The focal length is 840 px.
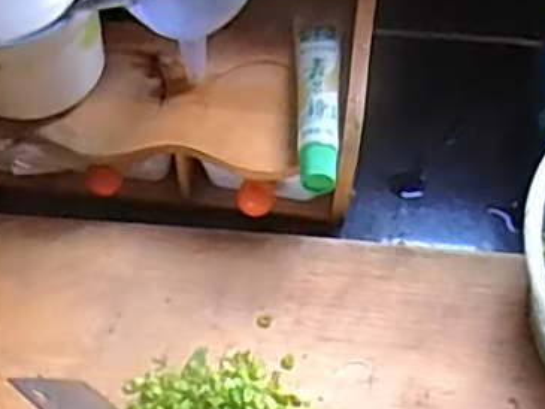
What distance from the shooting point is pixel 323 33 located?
1.785ft

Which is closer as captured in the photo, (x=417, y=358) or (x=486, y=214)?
(x=417, y=358)

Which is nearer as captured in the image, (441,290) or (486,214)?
(441,290)

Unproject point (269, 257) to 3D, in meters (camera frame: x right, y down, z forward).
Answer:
(-0.003, 0.035, 0.540)

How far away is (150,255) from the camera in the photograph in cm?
53.9

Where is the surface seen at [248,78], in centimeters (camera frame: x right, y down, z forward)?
(-1.7, -8.0, 54.3)

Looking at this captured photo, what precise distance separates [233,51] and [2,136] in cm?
16.0

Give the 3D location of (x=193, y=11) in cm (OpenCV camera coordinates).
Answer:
(-4.5, -10.7, 47.5)

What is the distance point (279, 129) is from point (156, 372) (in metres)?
0.166

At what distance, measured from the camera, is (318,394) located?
1.612ft

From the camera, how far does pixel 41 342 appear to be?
0.505 metres

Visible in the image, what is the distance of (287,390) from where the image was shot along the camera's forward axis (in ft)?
1.594

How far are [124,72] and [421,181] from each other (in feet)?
0.714

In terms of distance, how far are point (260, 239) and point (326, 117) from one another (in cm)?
9.7

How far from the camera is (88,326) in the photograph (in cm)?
51.2

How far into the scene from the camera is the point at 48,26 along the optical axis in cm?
46.6

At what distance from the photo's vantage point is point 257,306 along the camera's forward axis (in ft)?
1.705

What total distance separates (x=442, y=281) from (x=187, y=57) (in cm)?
21.0

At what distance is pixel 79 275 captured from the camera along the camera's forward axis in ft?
1.734

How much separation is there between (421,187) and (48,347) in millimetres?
275
